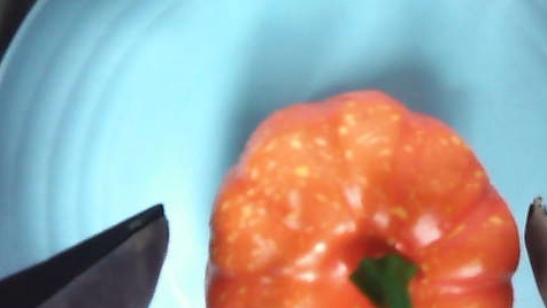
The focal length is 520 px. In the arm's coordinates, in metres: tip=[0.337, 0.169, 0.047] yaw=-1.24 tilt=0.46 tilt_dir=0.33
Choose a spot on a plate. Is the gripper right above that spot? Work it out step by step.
Plate: at (122, 51)
Spot straight below the gripper: (347, 218)
Gap right in the picture ≈ -0.070 m
Gap up in the picture ≈ 0.047 m
Picture right, in the arm's axes = (cos(yaw), sin(yaw)) = (cos(-1.24), sin(-1.24)) = (0.325, -0.946)
Picture up, in the arm's axes = (-sin(yaw), cos(yaw)) = (0.946, 0.325)
Move = gap right · picture right + gap up · picture up = -0.070 · (0.325, -0.946) + 0.047 · (0.946, 0.325) = (0.022, 0.081) m
New position = tip + move = (0.337, 0.169) + (0.022, 0.081) = (0.359, 0.250) m
Length of the move = √(0.022² + 0.081²) = 0.084 m
Lined up (within 0.02 m)? 0.084 ≥ 0.02, so no
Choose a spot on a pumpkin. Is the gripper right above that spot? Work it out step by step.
Pumpkin: at (368, 285)
Spot straight below the gripper: (347, 218)
Gap right in the picture ≈ 0.004 m
Gap up in the picture ≈ -0.010 m
Picture right, in the arm's axes = (cos(yaw), sin(yaw)) = (cos(-1.24), sin(-1.24)) = (0.325, -0.946)
Picture up, in the arm's axes = (-sin(yaw), cos(yaw)) = (0.946, 0.325)
Move = gap right · picture right + gap up · picture up = 0.004 · (0.325, -0.946) + (-0.010) · (0.946, 0.325) = (-0.008, -0.007) m
New position = tip + move = (0.337, 0.169) + (-0.008, -0.007) = (0.329, 0.162) m
Length of the move = √((-0.008)² + (-0.007)²) = 0.011 m
Lined up (within 0.02 m)? 0.011 < 0.02, so yes
